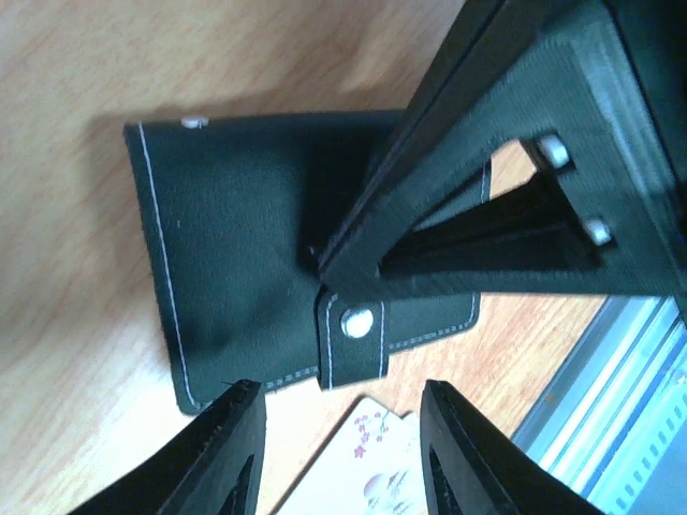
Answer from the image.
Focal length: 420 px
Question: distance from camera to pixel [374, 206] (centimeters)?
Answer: 9.2 cm, roughly.

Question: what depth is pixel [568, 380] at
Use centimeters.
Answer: Around 22.8 cm.

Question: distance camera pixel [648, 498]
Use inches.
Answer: The depth is 11.9 in.

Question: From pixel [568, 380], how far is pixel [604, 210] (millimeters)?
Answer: Estimated: 188 mm.

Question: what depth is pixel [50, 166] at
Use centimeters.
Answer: Its depth is about 9.7 cm.

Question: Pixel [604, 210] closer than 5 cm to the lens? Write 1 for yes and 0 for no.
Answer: 0

